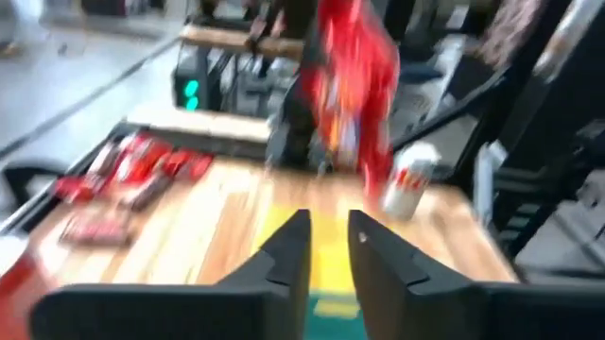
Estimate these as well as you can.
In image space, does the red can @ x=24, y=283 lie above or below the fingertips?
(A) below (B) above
(A) below
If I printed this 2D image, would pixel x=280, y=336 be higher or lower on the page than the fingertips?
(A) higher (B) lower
(B) lower
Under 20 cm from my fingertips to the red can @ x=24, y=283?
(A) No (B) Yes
(A) No
